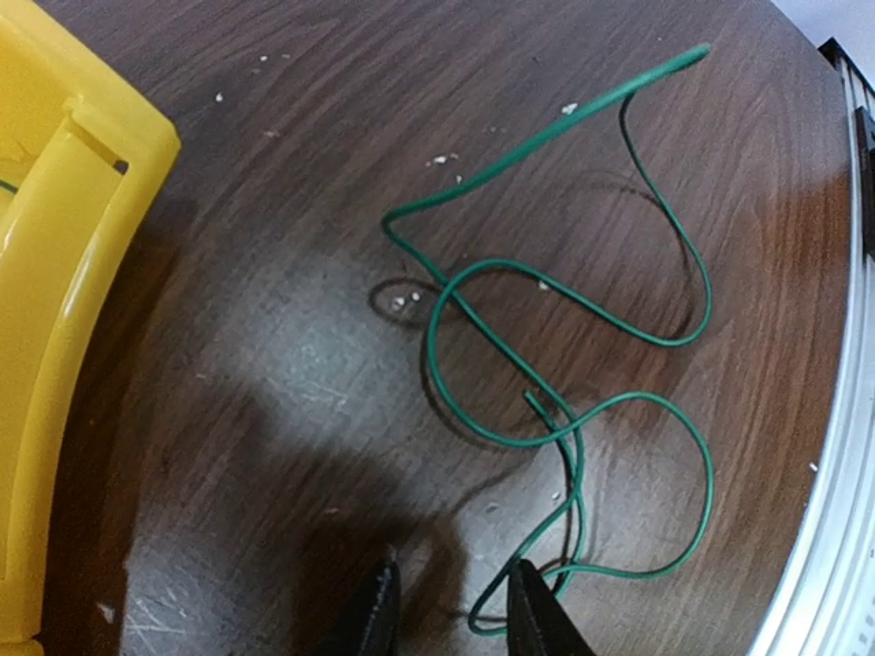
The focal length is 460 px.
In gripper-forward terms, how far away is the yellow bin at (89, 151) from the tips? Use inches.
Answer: 0.6 in
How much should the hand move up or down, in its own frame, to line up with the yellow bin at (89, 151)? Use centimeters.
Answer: 9.4 cm up
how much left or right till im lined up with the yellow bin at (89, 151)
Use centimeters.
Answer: 7.6 cm to the left
